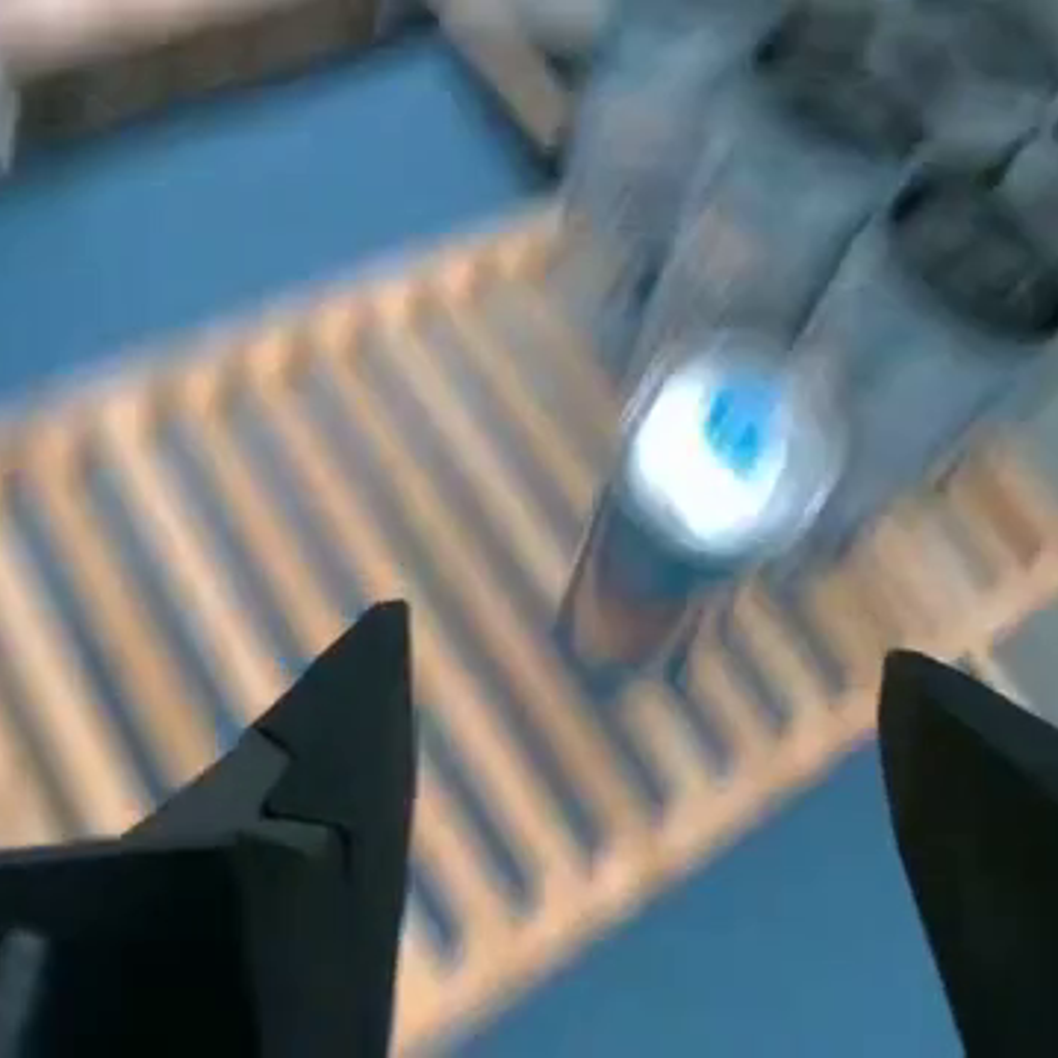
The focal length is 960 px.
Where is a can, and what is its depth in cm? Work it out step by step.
Position in the image: (726, 473)
Edges: (625, 435), (744, 574)
Apparent size = sqrt((744 - 625)^2 + (574 - 435)^2) = 183 px
Physical size: about 4.4 cm
Depth = focal length * physical size / apparent size = 960 * 4.4 / 183 = 23.1 cm
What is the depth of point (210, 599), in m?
0.324
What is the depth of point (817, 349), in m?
0.261
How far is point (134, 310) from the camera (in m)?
0.545
